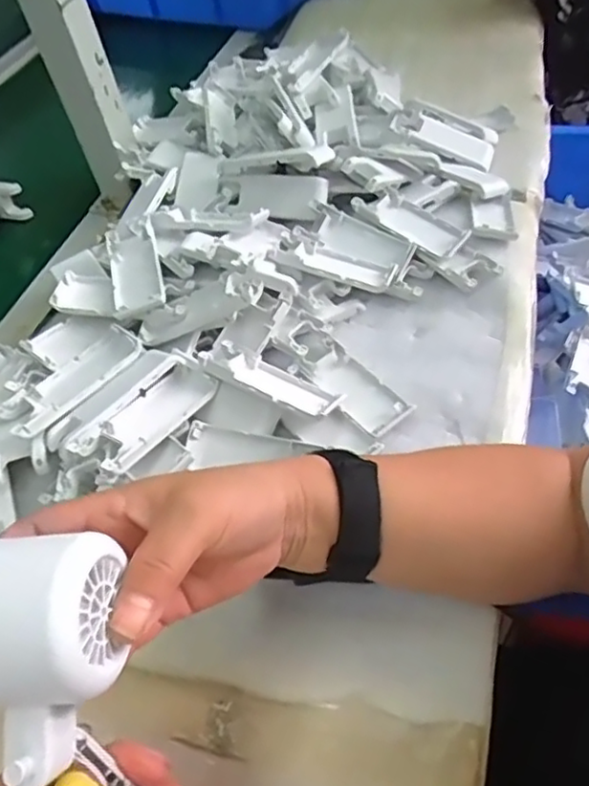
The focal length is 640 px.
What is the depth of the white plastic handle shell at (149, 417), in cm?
45.0
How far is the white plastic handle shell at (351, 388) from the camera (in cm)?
49.7
